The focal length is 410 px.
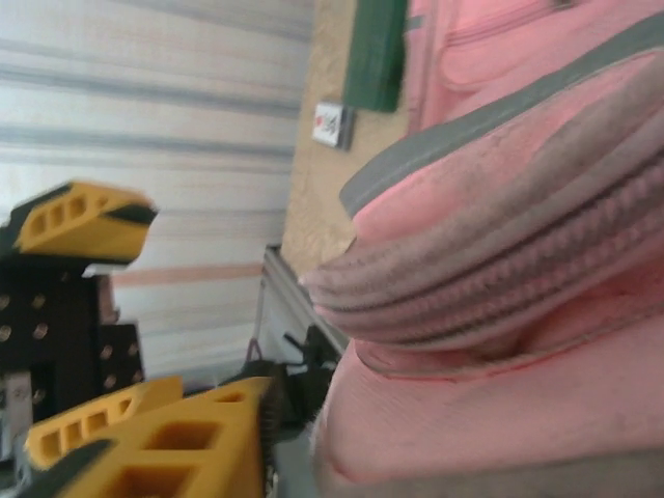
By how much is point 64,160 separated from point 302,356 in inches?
17.19

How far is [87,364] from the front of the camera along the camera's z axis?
210mm

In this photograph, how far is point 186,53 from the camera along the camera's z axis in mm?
558

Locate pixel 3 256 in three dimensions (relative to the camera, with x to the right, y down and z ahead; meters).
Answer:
(-0.152, 0.004, 0.184)

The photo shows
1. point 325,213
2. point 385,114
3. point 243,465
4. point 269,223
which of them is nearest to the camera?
point 243,465

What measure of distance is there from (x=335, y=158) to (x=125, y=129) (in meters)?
0.30

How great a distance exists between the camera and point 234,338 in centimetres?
81.7

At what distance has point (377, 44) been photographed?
386mm

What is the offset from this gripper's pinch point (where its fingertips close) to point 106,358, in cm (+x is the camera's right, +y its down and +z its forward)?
(-12.6, 2.5, 12.7)

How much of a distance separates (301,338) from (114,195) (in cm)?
48.8

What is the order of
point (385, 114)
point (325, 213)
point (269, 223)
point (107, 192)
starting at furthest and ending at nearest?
1. point (269, 223)
2. point (325, 213)
3. point (385, 114)
4. point (107, 192)

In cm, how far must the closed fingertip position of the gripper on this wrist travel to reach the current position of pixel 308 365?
51.2

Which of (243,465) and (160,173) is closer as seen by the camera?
(243,465)

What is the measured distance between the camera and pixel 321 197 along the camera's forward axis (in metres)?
0.56

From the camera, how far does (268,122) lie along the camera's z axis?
65.3cm

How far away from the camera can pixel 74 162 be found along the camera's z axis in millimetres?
557

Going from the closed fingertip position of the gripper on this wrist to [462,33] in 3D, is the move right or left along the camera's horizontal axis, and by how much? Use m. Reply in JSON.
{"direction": "right", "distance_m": 0.075}

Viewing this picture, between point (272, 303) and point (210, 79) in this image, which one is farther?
point (272, 303)

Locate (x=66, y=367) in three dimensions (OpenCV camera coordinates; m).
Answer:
(-0.135, 0.061, 0.203)

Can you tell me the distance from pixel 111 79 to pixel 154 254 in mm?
271

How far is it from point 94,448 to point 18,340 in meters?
0.17

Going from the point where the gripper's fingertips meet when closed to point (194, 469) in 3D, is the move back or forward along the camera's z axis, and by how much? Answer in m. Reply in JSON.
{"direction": "back", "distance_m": 0.037}

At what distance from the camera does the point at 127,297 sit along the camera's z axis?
2.231 ft

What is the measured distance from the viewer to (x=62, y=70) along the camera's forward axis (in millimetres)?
505

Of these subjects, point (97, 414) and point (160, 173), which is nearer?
point (97, 414)

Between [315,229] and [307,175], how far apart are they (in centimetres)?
8.2

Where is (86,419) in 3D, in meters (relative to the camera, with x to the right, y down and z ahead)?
(-0.116, 0.081, 0.188)
